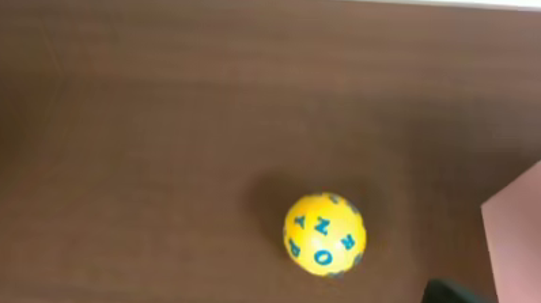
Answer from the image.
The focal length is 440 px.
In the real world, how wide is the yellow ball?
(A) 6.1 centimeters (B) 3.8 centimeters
(A)
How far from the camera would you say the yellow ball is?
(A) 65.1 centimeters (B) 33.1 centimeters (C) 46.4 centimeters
(B)
